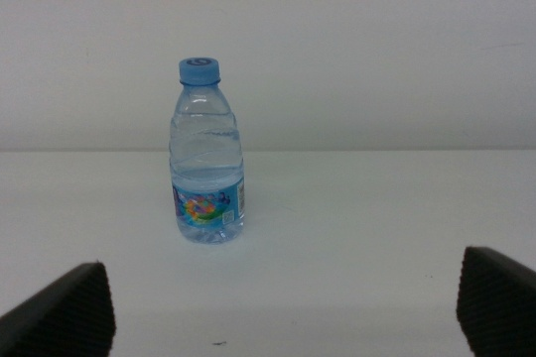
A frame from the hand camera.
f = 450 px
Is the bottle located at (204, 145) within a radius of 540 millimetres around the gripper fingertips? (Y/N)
Y

